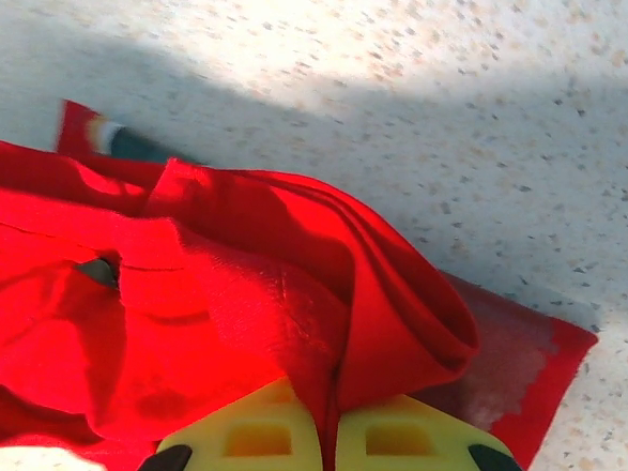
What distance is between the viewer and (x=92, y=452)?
133mm

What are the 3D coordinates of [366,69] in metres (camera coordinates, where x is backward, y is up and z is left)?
(-0.177, 0.070, -0.022)

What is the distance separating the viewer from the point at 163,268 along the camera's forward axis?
0.378 ft

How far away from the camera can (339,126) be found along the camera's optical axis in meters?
0.18

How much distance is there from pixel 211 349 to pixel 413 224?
9.3 centimetres

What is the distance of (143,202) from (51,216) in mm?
27

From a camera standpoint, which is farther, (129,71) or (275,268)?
(129,71)

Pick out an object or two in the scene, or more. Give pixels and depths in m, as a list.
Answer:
- shirt (246,293): 0.088 m

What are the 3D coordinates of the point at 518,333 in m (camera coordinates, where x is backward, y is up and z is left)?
(-0.132, -0.032, -0.066)

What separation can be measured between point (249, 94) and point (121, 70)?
0.303ft

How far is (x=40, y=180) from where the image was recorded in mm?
143

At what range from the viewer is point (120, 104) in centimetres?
23.9

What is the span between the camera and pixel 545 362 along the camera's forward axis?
13.0cm

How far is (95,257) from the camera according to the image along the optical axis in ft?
0.44

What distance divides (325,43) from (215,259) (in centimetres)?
13.1

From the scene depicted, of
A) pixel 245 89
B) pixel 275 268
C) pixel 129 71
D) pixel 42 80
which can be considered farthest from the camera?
pixel 42 80

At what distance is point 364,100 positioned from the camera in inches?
6.95

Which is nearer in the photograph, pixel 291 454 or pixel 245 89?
pixel 291 454
